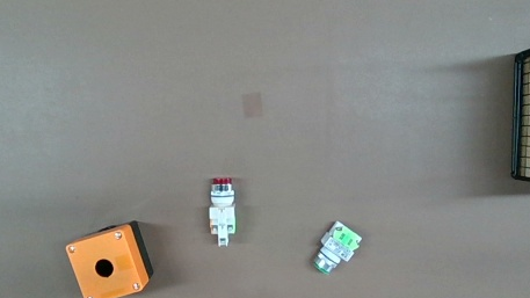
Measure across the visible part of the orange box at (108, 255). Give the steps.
Real size ≈ 8.1 cm
Edge pixels: (100, 230), (121, 296)
Apparent size = √((121 - 100)² + (296 - 230)²) = 69 px
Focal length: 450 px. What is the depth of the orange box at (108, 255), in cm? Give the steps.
Distance from the camera = focal length · real size / apparent size = 450 · 8.1 / 69 = 52.8 cm
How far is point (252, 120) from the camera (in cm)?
56.4
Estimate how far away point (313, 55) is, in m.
0.554
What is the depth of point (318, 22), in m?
0.548
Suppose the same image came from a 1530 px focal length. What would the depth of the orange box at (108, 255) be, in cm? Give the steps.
Distance from the camera = focal length · real size / apparent size = 1530 · 8.1 / 69 = 179.6 cm
